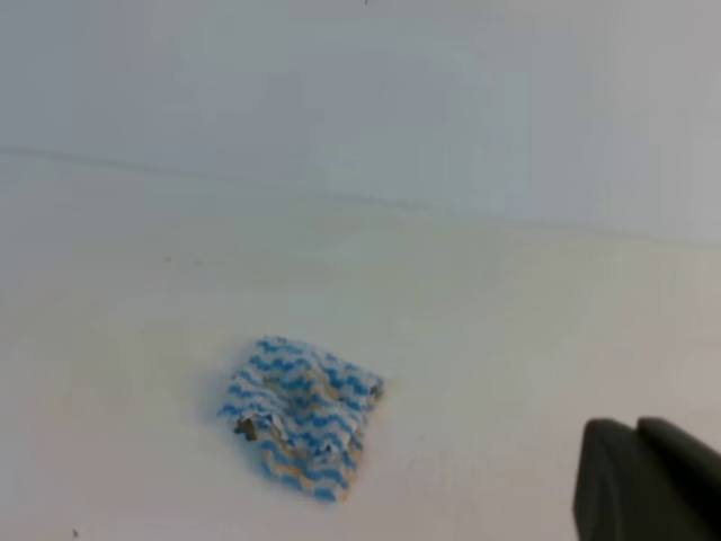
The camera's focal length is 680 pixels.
### What distance separates the point at <701, 381> from the camera?
A. 888mm B. 525mm
B

### distance from camera to the point at <590, 72>?
A. 371mm B. 607mm C. 227mm
B

### What's the depth of the point at <401, 283> in this frame?
A. 1000mm B. 622mm
B

### the depth at the point at <53, 522>?
A. 1128mm B. 693mm C. 425mm
C

### need distance the point at <598, 200> to the point at <171, 258>
A. 414mm B. 206mm
A

### Tell me how far into the scene the point at <598, 200> sits, measured from the camera.
A. 411mm B. 671mm
B

### Say how far the point at <401, 283> is from the point at <590, 72>.
A. 248mm B. 493mm
A

